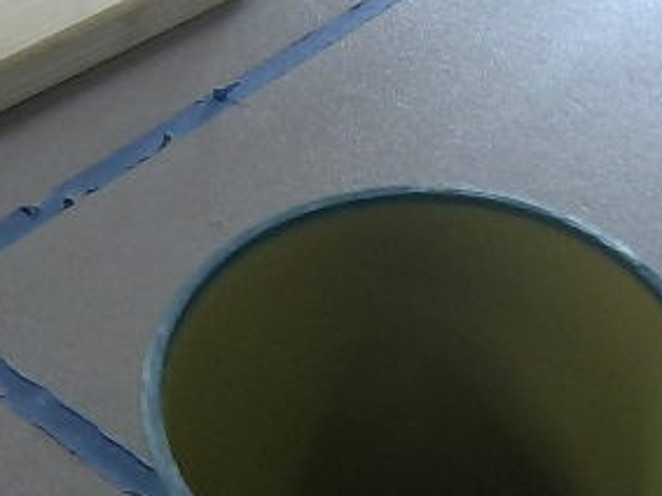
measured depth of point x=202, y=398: 17.2cm
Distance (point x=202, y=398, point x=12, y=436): 10.8cm
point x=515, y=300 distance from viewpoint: 18.7cm
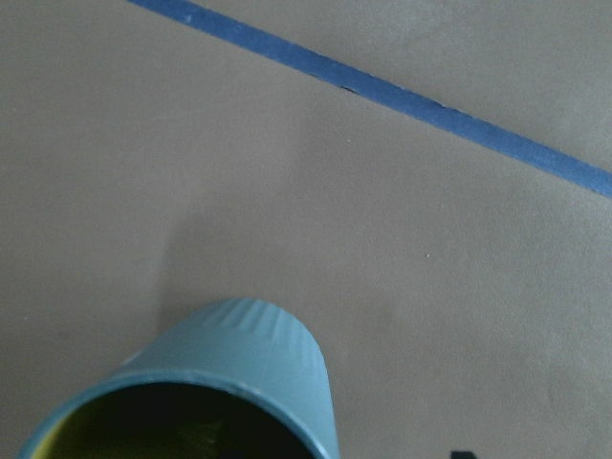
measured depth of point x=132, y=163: 19.5cm
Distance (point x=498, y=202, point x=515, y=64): 6.0cm
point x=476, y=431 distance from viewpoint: 20.0cm
